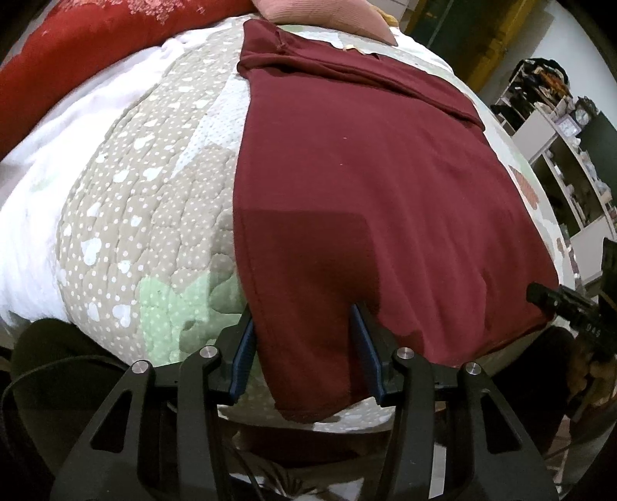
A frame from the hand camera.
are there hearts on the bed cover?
yes, small white ones
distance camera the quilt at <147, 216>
The camera is 119 mm from the quilt at <147, 216>.
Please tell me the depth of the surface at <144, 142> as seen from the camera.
Its depth is about 141 mm.
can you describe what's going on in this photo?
a dark red piece of clothing is laid out on a bed with a patterned quilt, and a black gripper is reaching over its near edge. there are pillows at the far end of the bed and cluttered shelves off to the right. another black device, with a hand by it, shows at the right edge.
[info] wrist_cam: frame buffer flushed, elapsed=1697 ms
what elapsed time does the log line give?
1697 ms
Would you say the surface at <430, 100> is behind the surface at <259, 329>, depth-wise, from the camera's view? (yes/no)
yes
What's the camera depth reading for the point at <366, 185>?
That's 154 mm.
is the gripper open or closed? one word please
open
